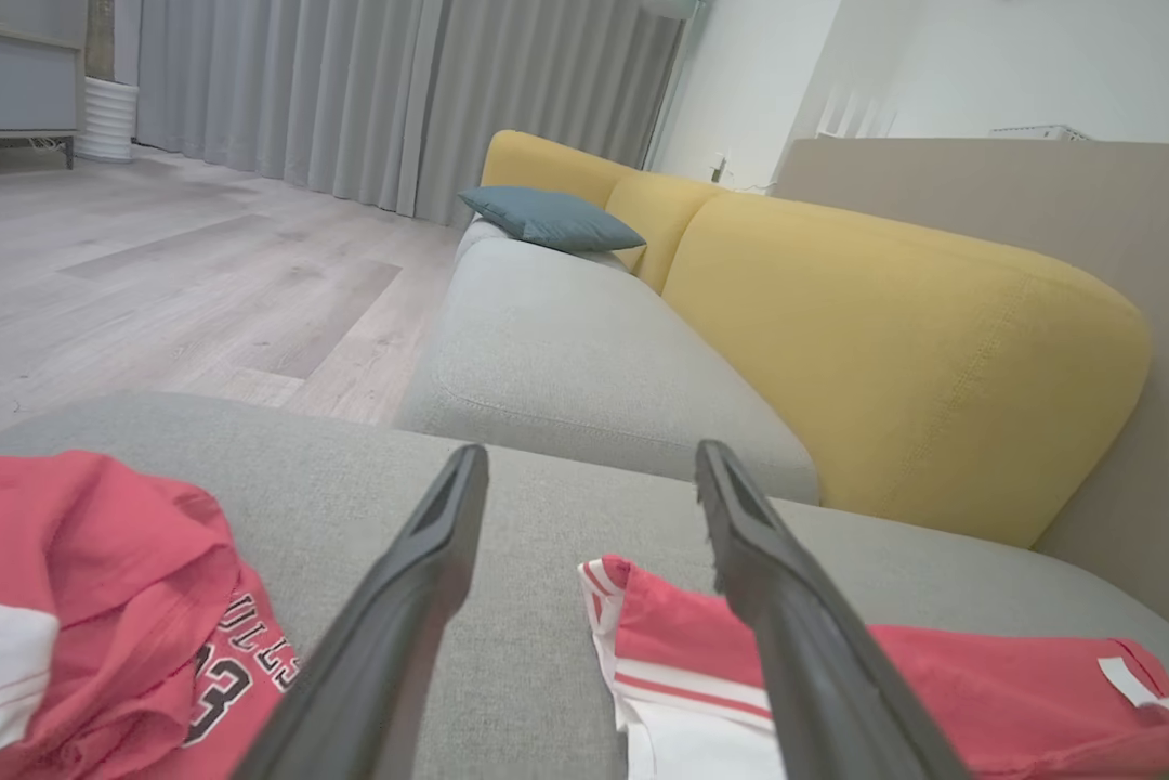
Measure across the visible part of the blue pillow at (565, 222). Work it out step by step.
True span ≈ 64.9 cm
Edge pixels: (459, 194), (644, 243)
Apparent span = √((644 − 459)² + (243 − 194)²) = 191 px
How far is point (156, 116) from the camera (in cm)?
299.6
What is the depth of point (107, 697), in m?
0.159
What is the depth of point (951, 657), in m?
0.311
